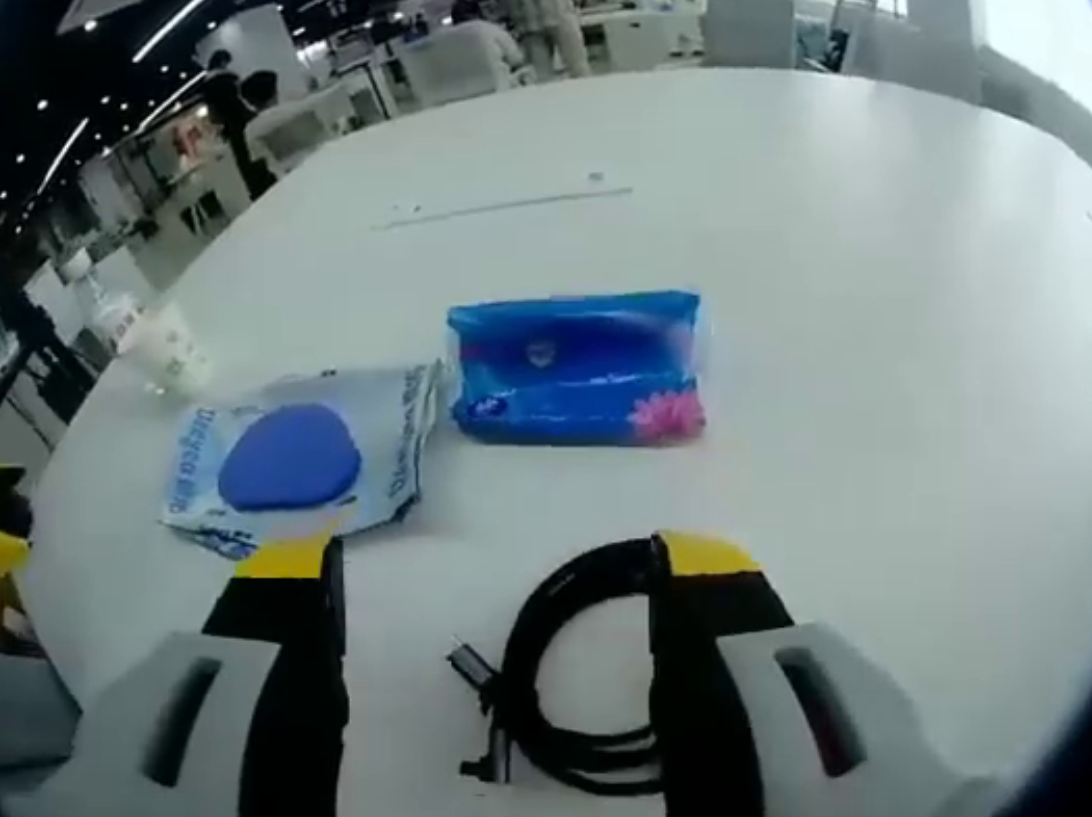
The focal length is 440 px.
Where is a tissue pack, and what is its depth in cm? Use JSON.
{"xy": [581, 366], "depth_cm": 21.5}
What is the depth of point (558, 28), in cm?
193.4
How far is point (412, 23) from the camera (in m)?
2.442
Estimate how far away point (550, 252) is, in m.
0.336
